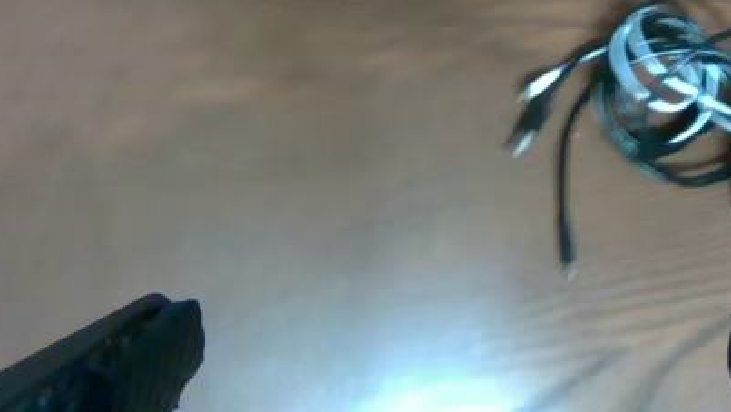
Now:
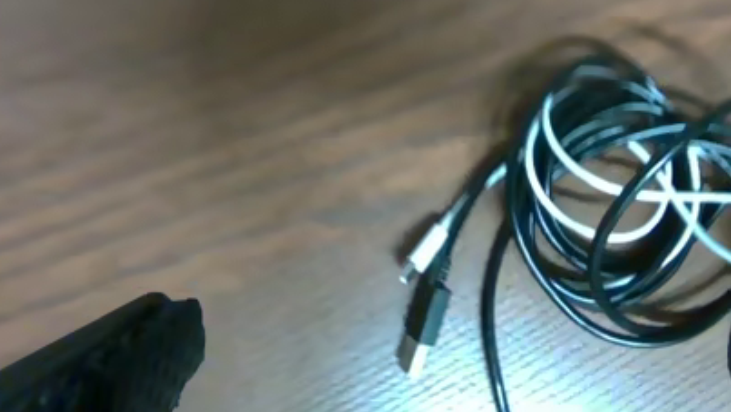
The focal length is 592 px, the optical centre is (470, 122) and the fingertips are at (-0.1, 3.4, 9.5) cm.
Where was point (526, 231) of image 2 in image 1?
[605, 93]
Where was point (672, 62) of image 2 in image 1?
[712, 24]
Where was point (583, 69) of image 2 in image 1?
[656, 7]
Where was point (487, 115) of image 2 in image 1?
[593, 19]
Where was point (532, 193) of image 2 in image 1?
[611, 70]
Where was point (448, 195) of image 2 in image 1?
[558, 59]
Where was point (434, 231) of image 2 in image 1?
[546, 76]
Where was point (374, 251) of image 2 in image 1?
[506, 79]
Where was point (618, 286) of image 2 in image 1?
[653, 142]
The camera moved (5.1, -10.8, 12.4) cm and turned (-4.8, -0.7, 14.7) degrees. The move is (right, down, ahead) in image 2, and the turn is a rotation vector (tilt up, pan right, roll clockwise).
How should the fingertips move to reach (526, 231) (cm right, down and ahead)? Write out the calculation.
Match in image 1: (605, 93)
Lens distortion: small
Corrected for the turn = (605, 93) rotated by (4.8, 0.7, -14.7) degrees = (596, 9)
Parallax in y = 9 - 231 = -222 px
Pixels from centre = 9 - 122 = -113 px
Depth = (focal length · move down - pixels from centre · move ahead) / parallax = (592 · (-10.8) - (-113) · 12.4) / (-222) = (-6393.6 - (-1401.2)) / (-222) = -4992.4 / (-222) = 22.5 cm
Right of the camera = (x - centre x) · depth / focal length = (526 - 470) · 22.5 / 592 = 2.1 cm
Down from the camera = (y - centre y) · depth / focal length = (231 - 122) · 22.5 / 592 = 4.1 cm
From the fingertips = (right, down, depth) - fingertips = (2.1, 4.1, 22.5) - (-0.1, 3.4, 9.5) = (2.2, 0.7, 13.0) cm
If I closed now, would that point be between the fingertips? no
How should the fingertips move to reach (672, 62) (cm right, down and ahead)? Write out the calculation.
Match in image 1: (712, 24)
Lens distortion: small
Corrected for the turn = (712, 24) rotated by (4.8, 0.7, -14.7) degrees = (686, -89)
Parallax in y = -89 - 62 = -151 px
Pixels from centre = -89 - 122 = -211 px
Depth = (focal length · move down - pixels from centre · move ahead) / parallax = (592 · (-10.8) - (-211) · 12.4) / (-151) = (-6393.6 - (-2616.4)) / (-151) = -3777.2 / (-151) = 25.0 cm
Right of the camera = (x - centre x) · depth / focal length = (672 - 470) · 25.0 / 592 = 8.5 cm
Down from the camera = (y - centre y) · depth / focal length = (62 - 122) · 25.0 / 592 = -2.5 cm
From the fingertips = (right, down, depth) - fingertips = (8.5, -2.5, 25.0) - (-0.1, 3.4, 9.5) = (8.6, -5.9, 15.5) cm
If I closed now, would that point be between the fingertips? no
